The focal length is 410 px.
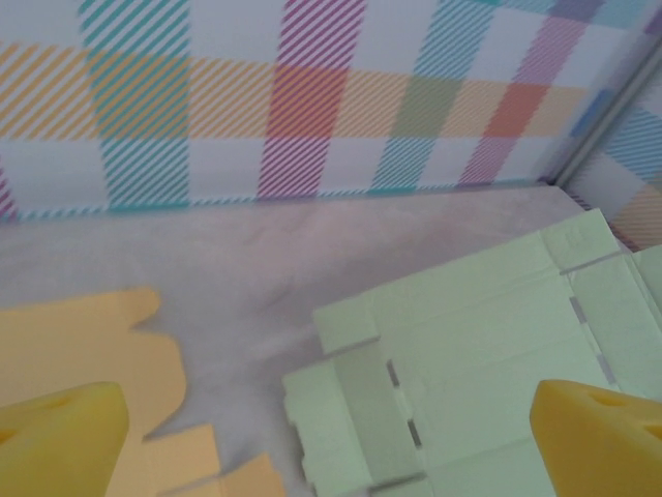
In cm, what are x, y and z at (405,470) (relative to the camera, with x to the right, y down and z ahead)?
(5.9, 16.0, 29.3)

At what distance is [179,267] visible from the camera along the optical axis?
0.41 m

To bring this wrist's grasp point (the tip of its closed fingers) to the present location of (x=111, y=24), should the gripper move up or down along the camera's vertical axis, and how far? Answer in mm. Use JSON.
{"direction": "up", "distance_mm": 227}

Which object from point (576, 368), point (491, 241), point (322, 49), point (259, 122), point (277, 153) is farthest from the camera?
point (491, 241)

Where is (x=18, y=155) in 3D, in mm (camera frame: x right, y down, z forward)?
(-295, -90, 386)

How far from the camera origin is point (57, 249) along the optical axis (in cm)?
39.6

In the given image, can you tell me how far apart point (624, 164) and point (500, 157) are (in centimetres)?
22.5

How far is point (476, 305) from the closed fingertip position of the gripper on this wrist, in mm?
232

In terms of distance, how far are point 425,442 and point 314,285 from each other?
7.85 inches

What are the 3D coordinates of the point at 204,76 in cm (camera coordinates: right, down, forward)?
(-12.0, -17.3, 40.3)

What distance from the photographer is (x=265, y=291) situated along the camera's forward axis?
419mm

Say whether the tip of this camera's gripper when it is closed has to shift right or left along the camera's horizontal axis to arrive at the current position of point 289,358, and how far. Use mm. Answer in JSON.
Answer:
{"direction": "left", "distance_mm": 34}

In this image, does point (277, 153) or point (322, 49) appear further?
point (277, 153)

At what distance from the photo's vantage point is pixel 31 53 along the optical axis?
0.34 metres

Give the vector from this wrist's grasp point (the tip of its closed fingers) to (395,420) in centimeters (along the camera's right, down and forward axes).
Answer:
(5.1, 9.0, 20.3)

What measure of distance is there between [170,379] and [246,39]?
0.32 m

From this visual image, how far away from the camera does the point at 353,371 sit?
0.31 m

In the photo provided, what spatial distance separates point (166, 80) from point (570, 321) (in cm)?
40.7

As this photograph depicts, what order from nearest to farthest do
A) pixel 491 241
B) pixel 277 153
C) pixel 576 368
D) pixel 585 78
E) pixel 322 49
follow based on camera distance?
pixel 576 368 → pixel 322 49 → pixel 277 153 → pixel 491 241 → pixel 585 78

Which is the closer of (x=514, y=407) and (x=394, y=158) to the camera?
(x=514, y=407)

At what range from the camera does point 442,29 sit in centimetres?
47.0

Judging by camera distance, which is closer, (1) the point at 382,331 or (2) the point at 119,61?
(1) the point at 382,331

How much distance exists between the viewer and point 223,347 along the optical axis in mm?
364

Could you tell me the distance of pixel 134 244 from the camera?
1.386ft

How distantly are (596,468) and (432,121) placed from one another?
0.55 meters

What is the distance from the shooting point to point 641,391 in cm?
27.1

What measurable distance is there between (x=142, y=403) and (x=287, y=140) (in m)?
0.33
